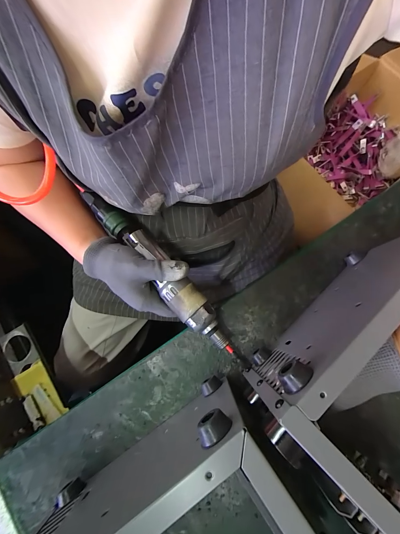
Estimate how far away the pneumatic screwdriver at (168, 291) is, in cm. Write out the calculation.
Edge pixels: (90, 193), (246, 369)
Real span across the view ≈ 30.0 cm
Span in the image = √((246 − 90)² + (369 − 193)²) = 235 px
Focal length ≈ 230 px
Distance from the camera = focal length × real span ÷ span in the image = 230 × 30.0 ÷ 235 = 29.4 cm
